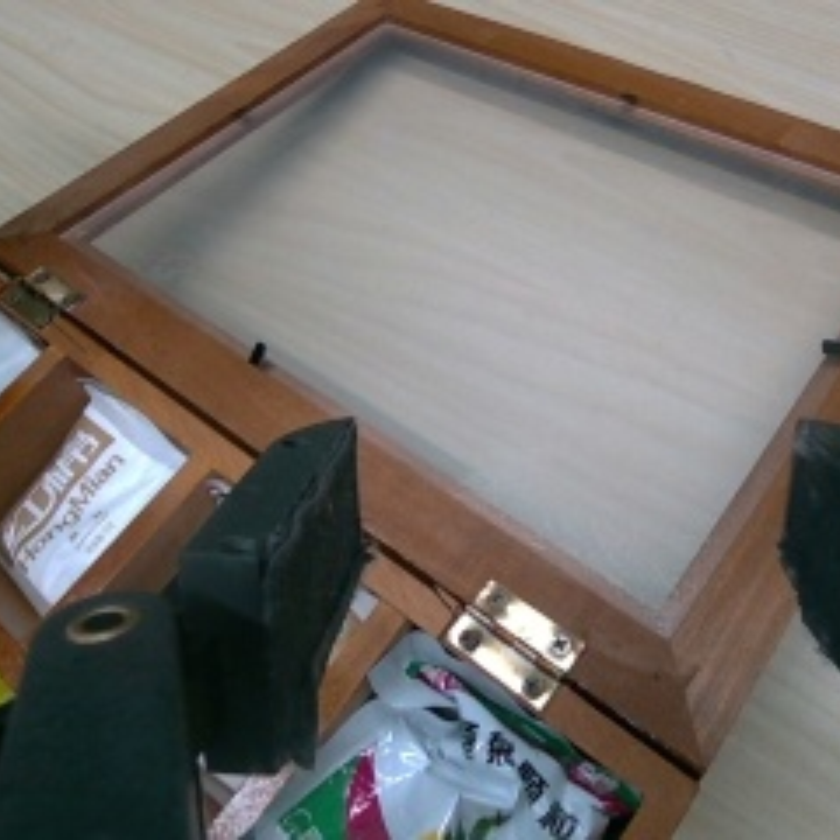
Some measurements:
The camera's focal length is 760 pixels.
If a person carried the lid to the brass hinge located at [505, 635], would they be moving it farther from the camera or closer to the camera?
Closer.

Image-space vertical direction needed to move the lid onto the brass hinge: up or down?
Down.

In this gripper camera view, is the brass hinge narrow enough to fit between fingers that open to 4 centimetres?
Yes.

